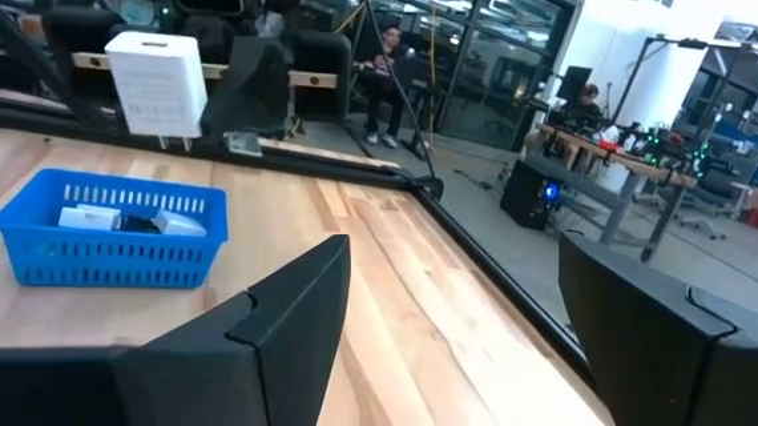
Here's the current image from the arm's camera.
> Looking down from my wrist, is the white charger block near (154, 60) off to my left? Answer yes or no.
yes
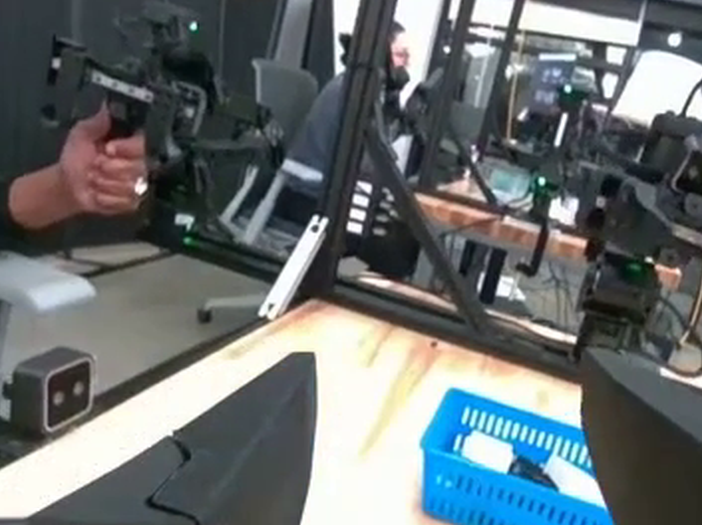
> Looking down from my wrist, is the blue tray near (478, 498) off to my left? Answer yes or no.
no
